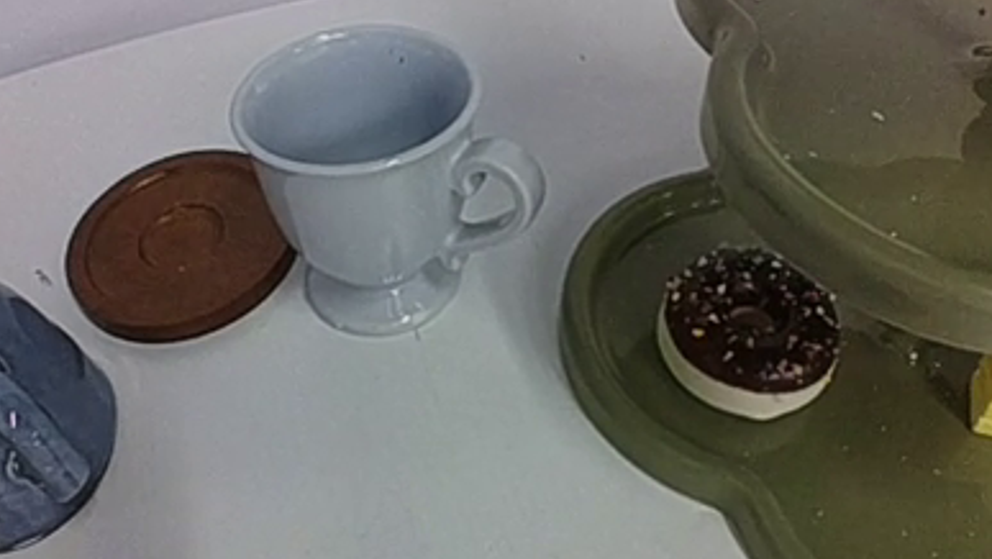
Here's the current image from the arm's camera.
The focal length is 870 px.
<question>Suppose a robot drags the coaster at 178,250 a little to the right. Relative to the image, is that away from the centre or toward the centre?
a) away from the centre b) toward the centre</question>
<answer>b</answer>
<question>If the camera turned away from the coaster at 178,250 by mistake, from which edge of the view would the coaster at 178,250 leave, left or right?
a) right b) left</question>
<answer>b</answer>
